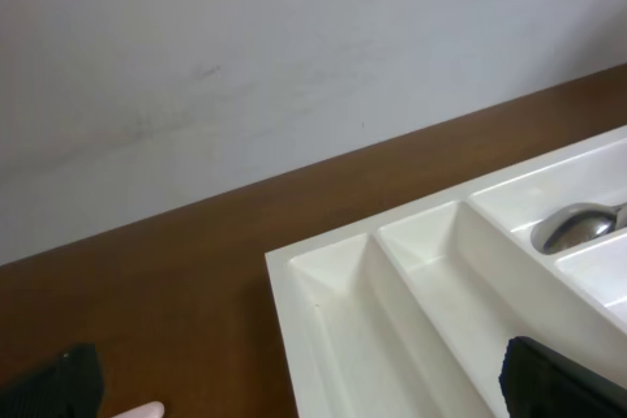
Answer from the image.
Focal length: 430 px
- Along the line the hand is pointing, how far ahead of the fingertips does the tray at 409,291 lie in cm?
- Around 17.4 cm to go.
- Where does the spoon at 583,222 sit laterally compared with the fingertips in cm?
- 22.8 cm right to line up with the spoon at 583,222.
- left shift needed to align gripper with the tray? (yes/no)
- no
- How far ahead, along the approach direction, is the spoon at 583,222 from the gripper fingers in cm?
- The spoon at 583,222 is 23.5 cm ahead.
